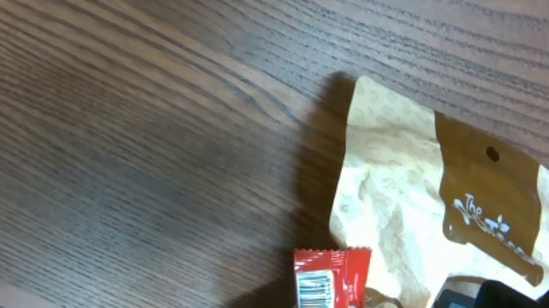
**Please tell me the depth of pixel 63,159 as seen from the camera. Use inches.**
About 8.2 in from the camera.

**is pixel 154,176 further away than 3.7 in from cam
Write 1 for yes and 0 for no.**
1

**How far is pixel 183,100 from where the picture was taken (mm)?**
The camera is 211 mm from pixel 183,100.

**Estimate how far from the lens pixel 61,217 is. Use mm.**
Roughly 215 mm from the viewpoint.

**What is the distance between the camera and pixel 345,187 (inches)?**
Depth: 7.4 in.

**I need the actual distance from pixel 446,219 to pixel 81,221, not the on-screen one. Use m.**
Best guess: 0.173 m.

